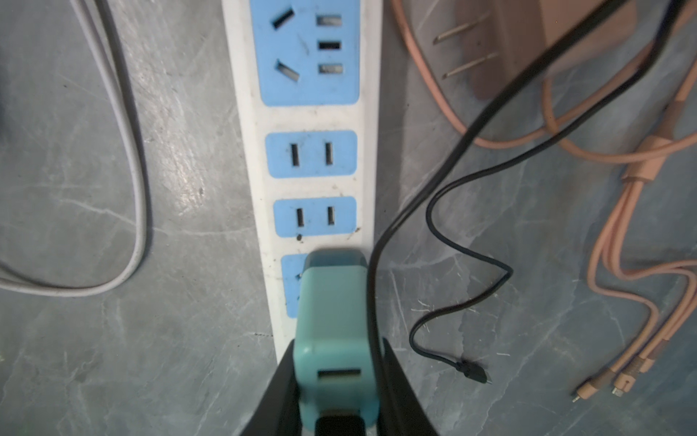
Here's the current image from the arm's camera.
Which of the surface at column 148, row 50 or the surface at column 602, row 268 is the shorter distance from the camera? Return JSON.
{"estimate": "surface at column 148, row 50"}
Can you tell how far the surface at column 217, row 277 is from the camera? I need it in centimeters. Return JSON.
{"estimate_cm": 14.2}
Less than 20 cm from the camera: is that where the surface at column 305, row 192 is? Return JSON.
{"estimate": true}
